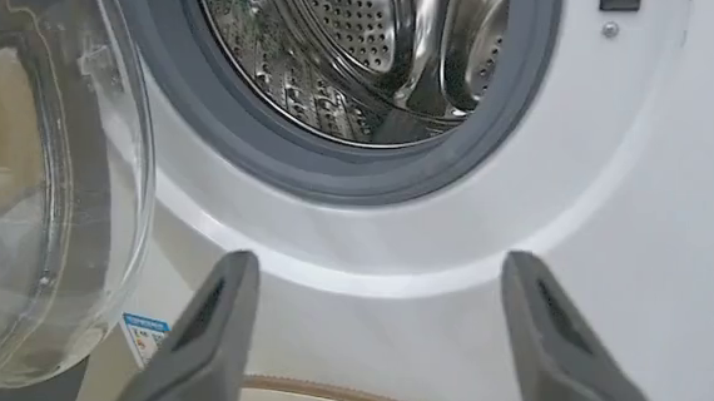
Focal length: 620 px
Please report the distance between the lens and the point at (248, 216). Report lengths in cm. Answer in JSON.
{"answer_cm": 56.0}
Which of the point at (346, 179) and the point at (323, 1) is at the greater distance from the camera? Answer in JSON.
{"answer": "point at (323, 1)"}
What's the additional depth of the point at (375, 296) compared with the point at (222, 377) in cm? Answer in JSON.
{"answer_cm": 43.2}
